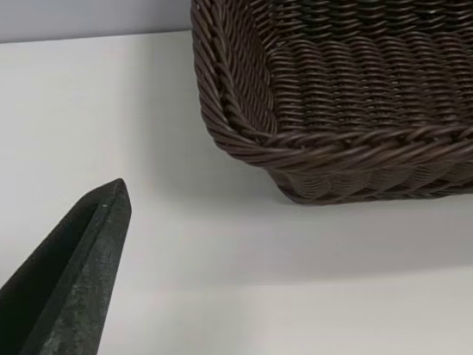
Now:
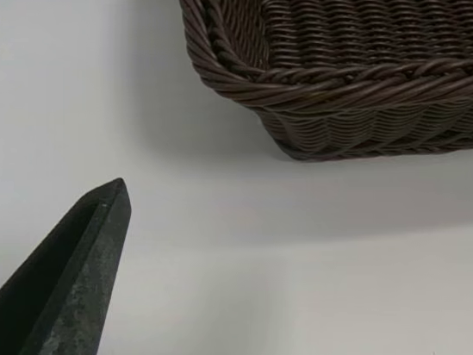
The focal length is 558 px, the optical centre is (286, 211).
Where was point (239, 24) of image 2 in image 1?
[247, 81]
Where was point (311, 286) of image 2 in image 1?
[312, 324]
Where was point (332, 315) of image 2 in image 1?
[331, 352]
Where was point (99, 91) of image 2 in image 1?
[114, 136]
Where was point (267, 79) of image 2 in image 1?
[274, 143]
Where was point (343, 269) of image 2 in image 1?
[341, 308]
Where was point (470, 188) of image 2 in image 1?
[460, 232]
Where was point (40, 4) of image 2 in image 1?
[58, 51]
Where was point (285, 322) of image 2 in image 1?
out of view
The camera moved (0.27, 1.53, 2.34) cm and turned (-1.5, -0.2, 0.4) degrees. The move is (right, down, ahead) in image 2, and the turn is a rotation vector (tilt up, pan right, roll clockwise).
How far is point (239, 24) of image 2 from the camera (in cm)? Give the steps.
Match in image 1: (247, 81)
Lens distortion: small
With the camera's turn undone = (247, 81) rotated by (1.5, 0.2, -0.4) degrees = (248, 66)
Shift in y = 66 − 24 = 42 px
Pixels from centre = 66 − 211 = -145 px
Depth = (focal length × move down − pixels from centre × move ahead) / shift = (558 × 1.53 − (-145) × 2.34) / 42 = (853.74 − (-339.3)) / 42 = 1193.04 / 42 = 28.4 cm
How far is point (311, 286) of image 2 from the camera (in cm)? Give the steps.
Match in image 1: (312, 324)
Lens distortion: small
With the camera's turn undone = (312, 324) rotated by (1.5, 0.2, -0.4) degrees = (315, 309)
Shift in y = 309 − 286 = 23 px
Pixels from centre = 309 − 211 = 98 px
Depth = (focal length × move down − pixels from centre × move ahead) / shift = (558 × 1.53 − 98 × 2.34) / 23 = (853.74 − 229.32) / 23 = 624.42 / 23 = 27.1 cm
